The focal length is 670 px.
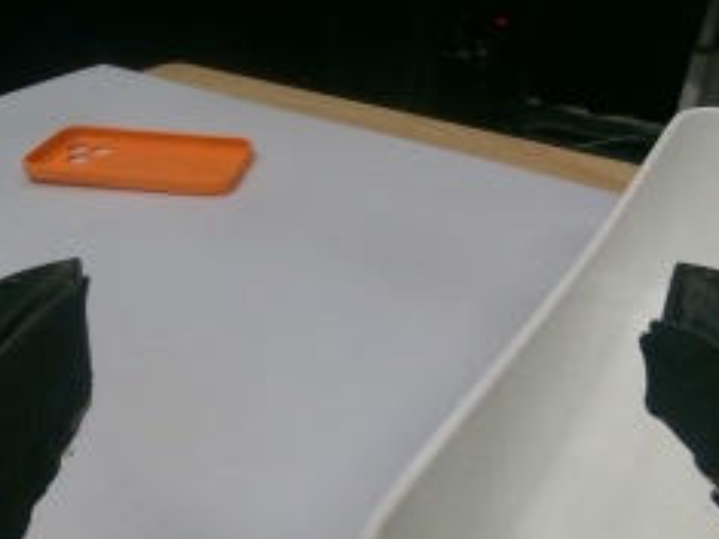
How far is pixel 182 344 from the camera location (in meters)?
0.304

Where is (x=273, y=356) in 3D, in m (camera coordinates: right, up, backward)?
(-0.039, -0.039, -0.298)

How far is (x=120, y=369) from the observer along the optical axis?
0.289 metres

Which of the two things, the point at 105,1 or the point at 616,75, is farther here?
the point at 616,75

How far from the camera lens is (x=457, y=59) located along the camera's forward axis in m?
1.840

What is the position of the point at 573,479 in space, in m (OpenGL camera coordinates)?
(0.076, -0.075, -0.246)

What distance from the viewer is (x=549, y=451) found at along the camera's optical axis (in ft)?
0.777

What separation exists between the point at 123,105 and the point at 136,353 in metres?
0.344

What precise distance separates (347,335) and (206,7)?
1.443m

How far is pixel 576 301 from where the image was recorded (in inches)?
7.74

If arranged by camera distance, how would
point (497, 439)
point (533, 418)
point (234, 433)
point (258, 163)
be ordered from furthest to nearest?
point (258, 163) → point (234, 433) → point (533, 418) → point (497, 439)

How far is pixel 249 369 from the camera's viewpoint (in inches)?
11.45

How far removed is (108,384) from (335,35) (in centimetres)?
147.5

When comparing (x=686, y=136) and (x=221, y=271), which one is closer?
(x=686, y=136)

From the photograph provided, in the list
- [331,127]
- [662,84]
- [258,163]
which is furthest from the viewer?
[662,84]

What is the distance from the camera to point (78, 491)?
0.234 m

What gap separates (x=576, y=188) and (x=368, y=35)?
122.9 cm

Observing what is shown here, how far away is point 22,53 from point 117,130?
81.3 centimetres

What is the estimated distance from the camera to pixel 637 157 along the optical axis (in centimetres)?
195.2

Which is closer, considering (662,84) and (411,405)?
(411,405)

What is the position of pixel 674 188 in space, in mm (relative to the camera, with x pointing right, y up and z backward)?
(135, 35, -299)

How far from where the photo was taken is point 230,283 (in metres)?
0.346

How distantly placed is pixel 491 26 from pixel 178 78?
1535 mm
